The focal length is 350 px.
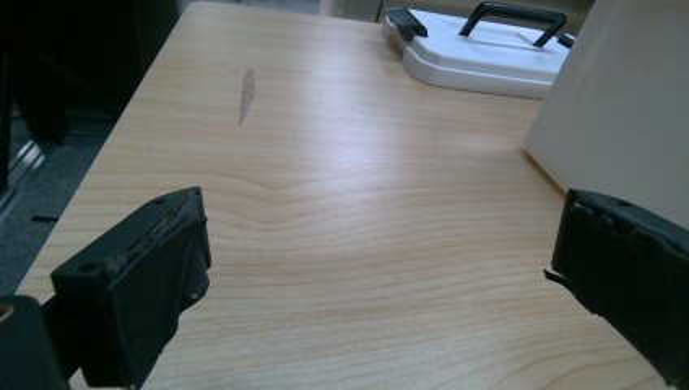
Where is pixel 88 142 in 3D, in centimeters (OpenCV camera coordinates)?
(-98.8, -20.5, 134.9)

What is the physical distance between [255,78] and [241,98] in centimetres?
4.7

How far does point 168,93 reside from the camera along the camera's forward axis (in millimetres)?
309

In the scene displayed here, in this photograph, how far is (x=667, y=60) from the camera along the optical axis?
0.727 feet

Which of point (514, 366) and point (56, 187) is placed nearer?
point (514, 366)

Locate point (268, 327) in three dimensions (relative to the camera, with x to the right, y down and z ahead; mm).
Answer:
(-36, 62, 165)

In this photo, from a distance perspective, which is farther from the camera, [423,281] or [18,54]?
[18,54]

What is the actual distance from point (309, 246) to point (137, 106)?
7.78 inches

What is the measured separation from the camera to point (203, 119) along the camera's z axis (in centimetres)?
28.8

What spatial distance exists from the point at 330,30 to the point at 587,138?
39.2cm

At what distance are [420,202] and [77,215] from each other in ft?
0.693

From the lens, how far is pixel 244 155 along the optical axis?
262 millimetres

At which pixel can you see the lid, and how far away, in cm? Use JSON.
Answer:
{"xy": [478, 56], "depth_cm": 41.3}

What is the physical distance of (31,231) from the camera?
1015mm

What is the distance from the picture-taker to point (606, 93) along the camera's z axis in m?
0.256

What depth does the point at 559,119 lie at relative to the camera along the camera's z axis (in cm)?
29.3

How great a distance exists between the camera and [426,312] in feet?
0.609

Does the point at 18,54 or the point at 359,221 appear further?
the point at 18,54
